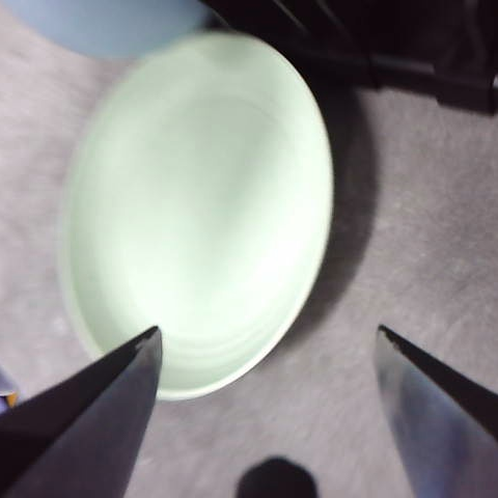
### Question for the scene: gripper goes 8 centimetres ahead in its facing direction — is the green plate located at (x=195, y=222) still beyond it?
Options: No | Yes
Yes

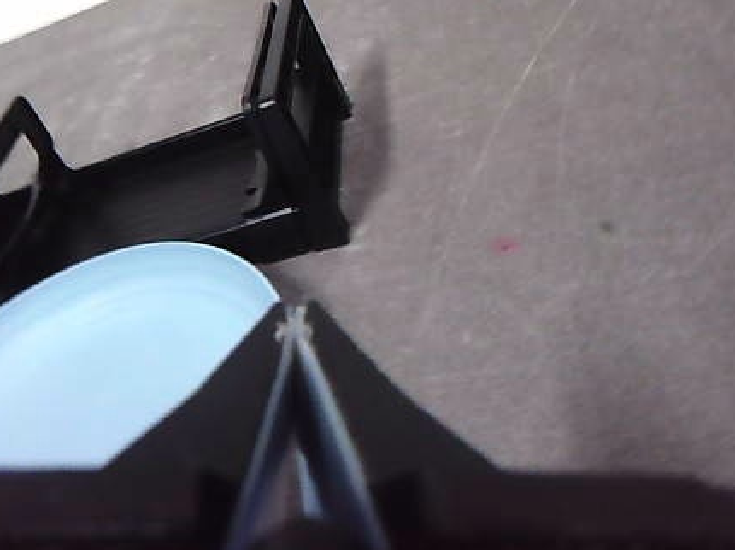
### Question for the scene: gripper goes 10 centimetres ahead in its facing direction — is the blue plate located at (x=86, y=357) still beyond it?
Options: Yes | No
Yes

